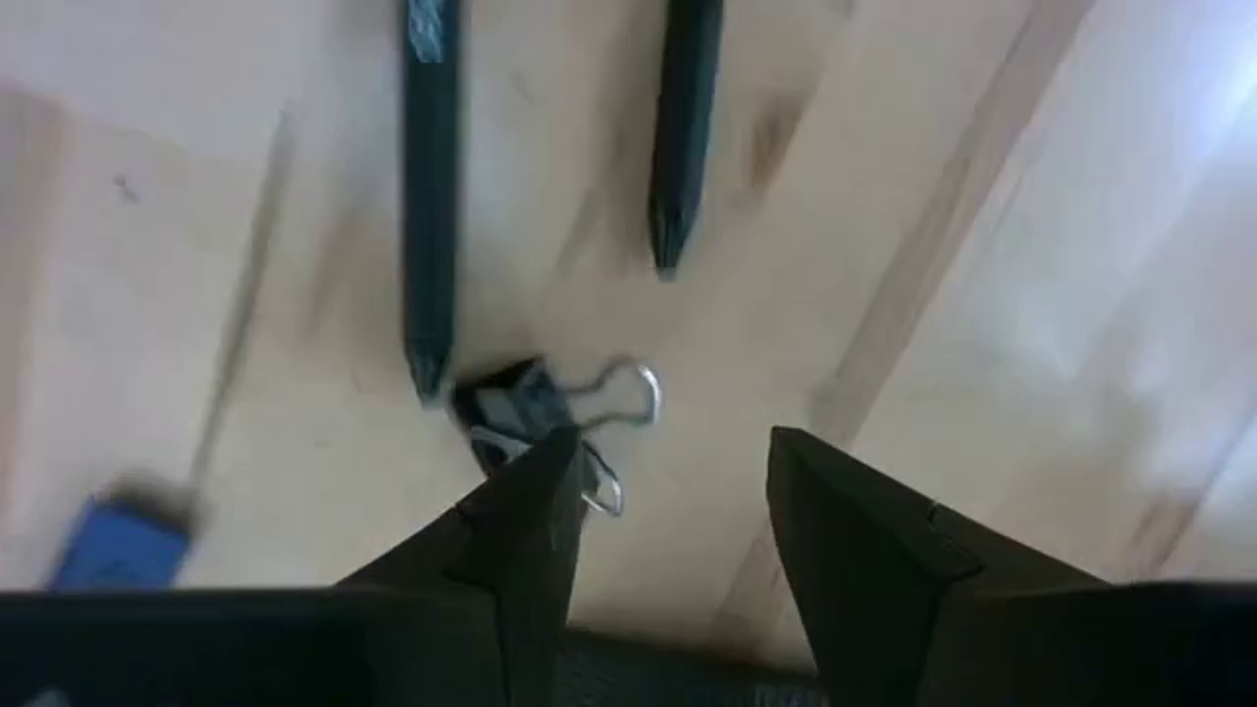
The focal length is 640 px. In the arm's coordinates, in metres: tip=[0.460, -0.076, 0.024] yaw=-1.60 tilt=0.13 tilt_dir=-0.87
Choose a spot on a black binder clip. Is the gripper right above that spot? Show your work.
Black binder clip: pixel (515, 405)
Where the gripper would land: (663, 401)
Error right in the picture ≈ -0.031 m
Error up in the picture ≈ 0.002 m
Picture right, in the arm's axes = (cos(yaw), sin(yaw)) = (cos(-1.60), sin(-1.60)) = (-0.029, -1.000)
Picture up, in the arm's axes = (-sin(yaw), cos(yaw)) = (1.000, -0.029)
Move = error right · picture right + error up · picture up = -0.031 · (-0.029, -1.000) + 0.002 · (1.000, -0.029) = (0.003, 0.031) m
New position = tip + move = (0.460, -0.076) + (0.003, 0.031) = (0.463, -0.045) m
Distance to move = √(0.003² + 0.031²) = 0.031 m
Lined up (within 0.02 m)? 0.031 ≥ 0.02, so no
